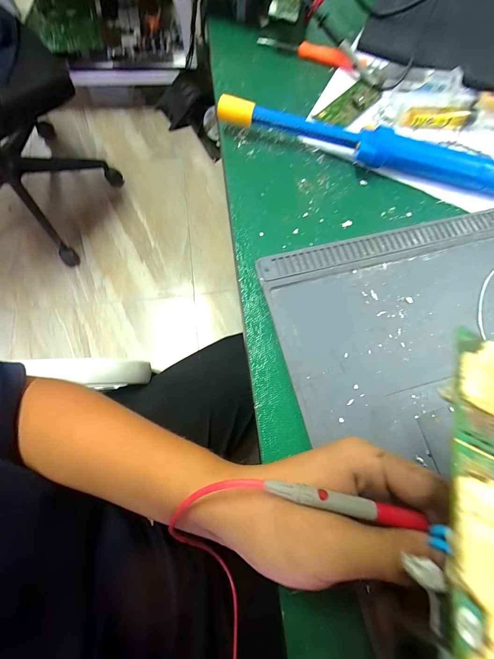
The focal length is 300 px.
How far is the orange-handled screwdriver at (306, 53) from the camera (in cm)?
33.8
